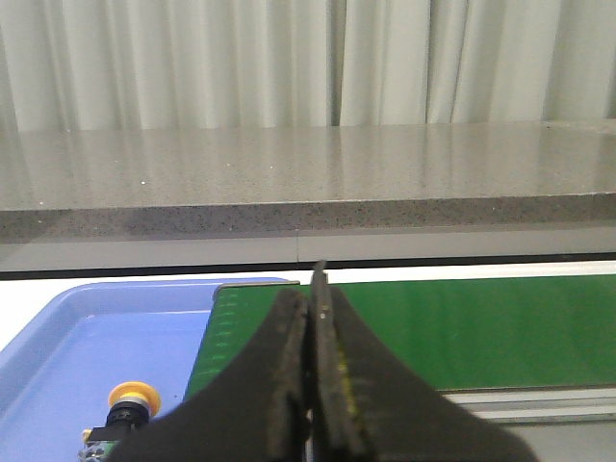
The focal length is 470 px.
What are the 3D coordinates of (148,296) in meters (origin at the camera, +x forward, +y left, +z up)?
(0.524, 0.177, -0.097)

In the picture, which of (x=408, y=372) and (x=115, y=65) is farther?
(x=115, y=65)

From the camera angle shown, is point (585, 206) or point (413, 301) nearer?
point (413, 301)

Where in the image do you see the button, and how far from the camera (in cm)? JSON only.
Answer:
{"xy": [128, 408], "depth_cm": 34.6}

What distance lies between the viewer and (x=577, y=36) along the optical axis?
1111 millimetres

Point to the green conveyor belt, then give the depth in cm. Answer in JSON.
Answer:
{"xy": [462, 323], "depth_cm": 37.1}

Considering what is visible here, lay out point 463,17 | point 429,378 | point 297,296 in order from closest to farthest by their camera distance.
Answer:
1. point 297,296
2. point 429,378
3. point 463,17

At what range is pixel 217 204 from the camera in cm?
59.7

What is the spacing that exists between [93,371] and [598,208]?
611 millimetres

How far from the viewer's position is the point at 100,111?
3.802 ft

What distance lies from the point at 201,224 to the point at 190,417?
1.817ft

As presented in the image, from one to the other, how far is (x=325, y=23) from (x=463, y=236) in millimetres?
676

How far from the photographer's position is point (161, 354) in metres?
0.455

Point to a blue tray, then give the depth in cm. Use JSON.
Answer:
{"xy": [68, 337], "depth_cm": 48.8}

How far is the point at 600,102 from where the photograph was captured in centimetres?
117.3

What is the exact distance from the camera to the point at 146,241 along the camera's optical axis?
0.615 metres

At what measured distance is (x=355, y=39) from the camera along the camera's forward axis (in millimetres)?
1110

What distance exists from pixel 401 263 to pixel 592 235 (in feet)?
0.829

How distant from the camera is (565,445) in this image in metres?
0.325

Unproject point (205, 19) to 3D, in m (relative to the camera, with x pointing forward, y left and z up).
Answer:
(1.080, 0.235, 0.432)
